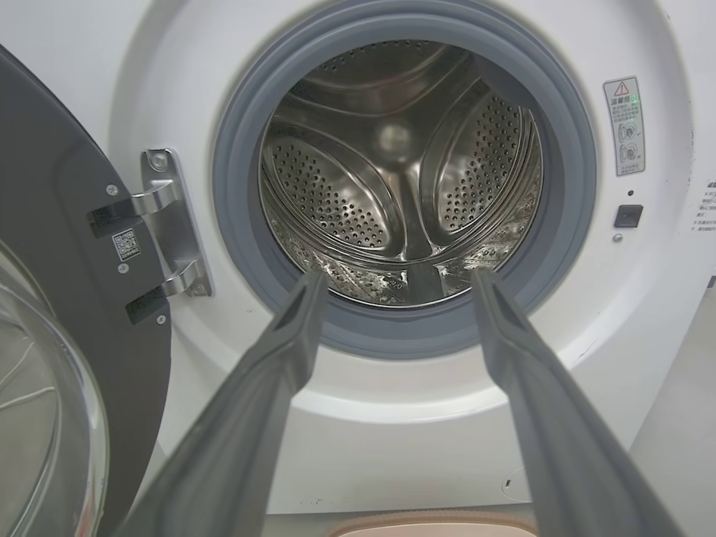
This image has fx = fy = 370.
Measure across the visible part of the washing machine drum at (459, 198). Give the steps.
Real span ≈ 33.4 cm
Edges: (216, 198), (593, 198)
Span in pixels = 593 - 216 = 377 px
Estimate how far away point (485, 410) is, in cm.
43.2
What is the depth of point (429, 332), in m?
0.41
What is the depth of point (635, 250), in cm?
35.8
